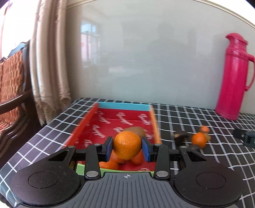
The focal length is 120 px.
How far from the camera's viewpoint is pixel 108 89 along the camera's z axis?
0.580 m

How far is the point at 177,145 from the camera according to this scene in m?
0.274

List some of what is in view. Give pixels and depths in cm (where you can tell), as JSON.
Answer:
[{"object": "kiwi", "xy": [135, 130]}, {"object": "red box", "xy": [89, 120], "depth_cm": 30.3}, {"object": "curtain", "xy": [47, 64], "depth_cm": 46.0}, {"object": "wooden chair", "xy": [13, 90]}]

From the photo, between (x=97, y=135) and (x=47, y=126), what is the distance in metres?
0.186

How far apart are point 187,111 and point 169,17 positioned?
42.5 cm

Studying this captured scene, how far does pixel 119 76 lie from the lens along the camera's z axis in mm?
543

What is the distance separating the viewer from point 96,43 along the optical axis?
19.61 inches

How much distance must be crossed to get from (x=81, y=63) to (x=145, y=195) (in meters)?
0.631

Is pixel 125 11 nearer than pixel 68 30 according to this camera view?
Yes

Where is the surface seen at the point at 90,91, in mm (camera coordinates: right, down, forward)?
(-194, -102, 603)

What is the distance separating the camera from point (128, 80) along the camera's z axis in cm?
54.3

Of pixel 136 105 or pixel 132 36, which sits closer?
pixel 136 105

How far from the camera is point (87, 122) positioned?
0.966ft

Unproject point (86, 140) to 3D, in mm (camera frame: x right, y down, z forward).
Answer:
(-102, 74, 281)

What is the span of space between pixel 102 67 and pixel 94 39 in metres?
0.153

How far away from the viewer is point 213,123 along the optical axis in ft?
1.196

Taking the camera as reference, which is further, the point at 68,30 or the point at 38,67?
the point at 68,30

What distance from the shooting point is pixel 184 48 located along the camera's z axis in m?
0.430
